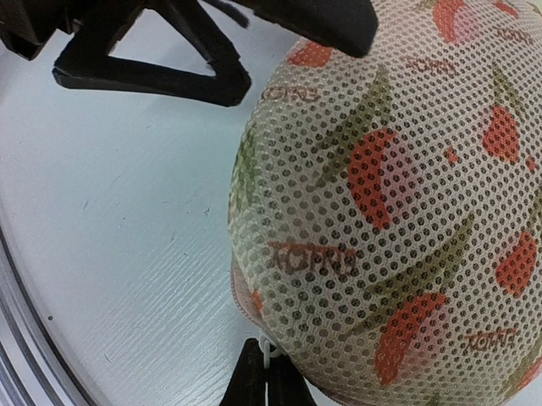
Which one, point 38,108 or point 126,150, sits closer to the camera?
point 126,150

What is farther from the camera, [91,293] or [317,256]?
[91,293]

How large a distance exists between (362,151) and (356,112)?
0.044 feet

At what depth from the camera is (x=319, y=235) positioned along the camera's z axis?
7.2cm

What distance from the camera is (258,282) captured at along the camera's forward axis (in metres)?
0.070

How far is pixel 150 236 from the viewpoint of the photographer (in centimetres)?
14.7

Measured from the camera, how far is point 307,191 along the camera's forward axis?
0.249 ft

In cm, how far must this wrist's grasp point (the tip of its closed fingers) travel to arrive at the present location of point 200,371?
5.8

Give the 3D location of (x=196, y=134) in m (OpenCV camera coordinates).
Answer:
(-0.039, -0.039, 0.158)

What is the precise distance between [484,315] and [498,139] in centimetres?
5.7

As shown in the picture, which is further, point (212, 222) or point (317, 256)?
point (212, 222)

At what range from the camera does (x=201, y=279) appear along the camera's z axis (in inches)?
5.46

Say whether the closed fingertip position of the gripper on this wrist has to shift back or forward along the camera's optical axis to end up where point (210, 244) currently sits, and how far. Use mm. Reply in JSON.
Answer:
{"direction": "forward", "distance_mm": 48}

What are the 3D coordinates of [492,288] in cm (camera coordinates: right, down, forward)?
(7.0, 2.6, 6.8)

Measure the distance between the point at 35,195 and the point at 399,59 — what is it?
231 mm

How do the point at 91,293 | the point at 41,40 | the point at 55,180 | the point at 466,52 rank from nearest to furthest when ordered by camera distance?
the point at 41,40 < the point at 466,52 < the point at 91,293 < the point at 55,180

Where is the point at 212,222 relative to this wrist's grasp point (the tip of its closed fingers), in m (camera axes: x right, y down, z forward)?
(-0.027, -0.042, 0.051)

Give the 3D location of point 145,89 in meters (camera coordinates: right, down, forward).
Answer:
(-0.048, -0.046, 0.103)

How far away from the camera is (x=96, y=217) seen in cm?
15.4

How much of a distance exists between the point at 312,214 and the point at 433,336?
0.049 m

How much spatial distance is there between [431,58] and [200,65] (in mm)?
138

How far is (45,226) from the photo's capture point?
158 mm

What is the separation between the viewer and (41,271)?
0.151 m

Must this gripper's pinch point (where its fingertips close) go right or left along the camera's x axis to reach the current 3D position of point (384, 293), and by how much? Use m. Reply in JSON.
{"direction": "right", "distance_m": 0.030}

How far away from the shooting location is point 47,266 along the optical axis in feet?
0.496

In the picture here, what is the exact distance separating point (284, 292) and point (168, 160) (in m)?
0.115

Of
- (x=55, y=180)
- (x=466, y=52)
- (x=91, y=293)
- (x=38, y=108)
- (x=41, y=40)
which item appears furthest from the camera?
(x=38, y=108)
